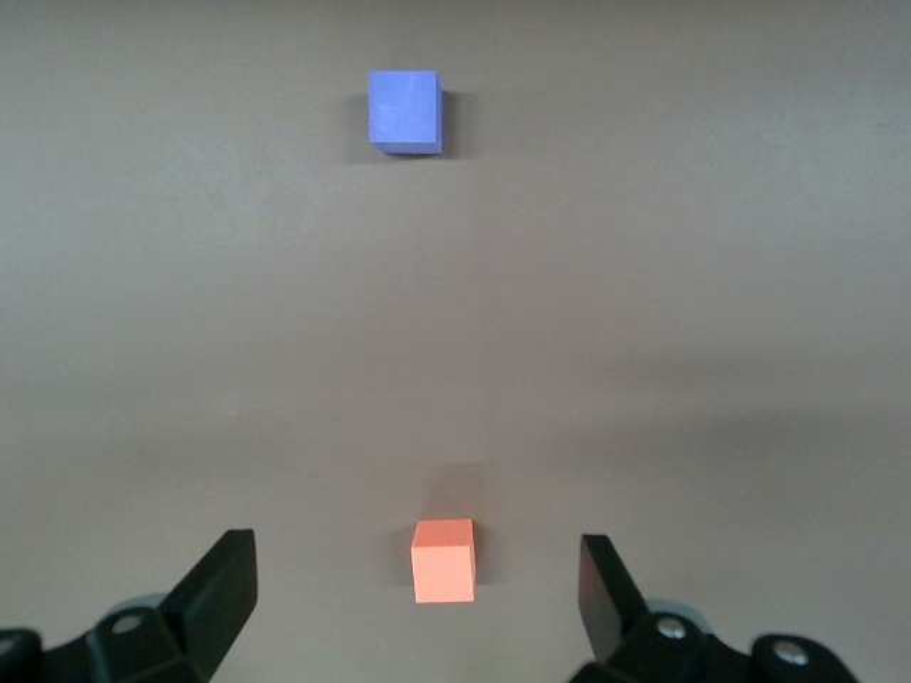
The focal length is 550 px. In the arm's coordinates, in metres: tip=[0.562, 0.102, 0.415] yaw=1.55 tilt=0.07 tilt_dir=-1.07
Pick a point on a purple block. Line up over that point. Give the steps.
Purple block: at (406, 111)
Where the gripper would land: (468, 341)
Offset right in the picture ≈ -0.051 m
Offset up in the picture ≈ 0.213 m
Picture right, in the arm's axes = (cos(yaw), sin(yaw)) = (cos(1.55), sin(1.55)) = (0.021, 1.000)
Picture up, in the arm's axes = (-sin(yaw), cos(yaw)) = (-1.000, 0.021)
Move = offset right * picture right + offset up * picture up = -0.051 * (0.021, 1.000) + 0.213 * (-1.000, 0.021) = (-0.214, -0.047) m
Target = tip + move = (0.562, 0.102) + (-0.214, -0.047) = (0.348, 0.055) m
Length of the move = sqrt((-0.214)^2 + (-0.047)^2) = 0.219 m
Lined up to begin with (within 0.02 m)? 0.219 >= 0.02, so no
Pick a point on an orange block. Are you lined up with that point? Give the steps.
Orange block: at (441, 559)
Where the gripper would land: (468, 341)
Offset right in the picture ≈ -0.027 m
Offset up in the picture ≈ -0.220 m
Picture right, in the arm's axes = (cos(yaw), sin(yaw)) = (cos(1.55), sin(1.55)) = (0.021, 1.000)
Picture up, in the arm's axes = (-sin(yaw), cos(yaw)) = (-1.000, 0.021)
Move = offset right * picture right + offset up * picture up = -0.027 * (0.021, 1.000) + (-0.220) * (-1.000, 0.021) = (0.219, -0.032) m
Target = tip + move = (0.562, 0.102) + (0.219, -0.032) = (0.781, 0.070) m
Length of the move = sqrt(0.219^2 + (-0.032)^2) = 0.221 m
Lined up (within 0.02 m)? 0.221 >= 0.02, so no
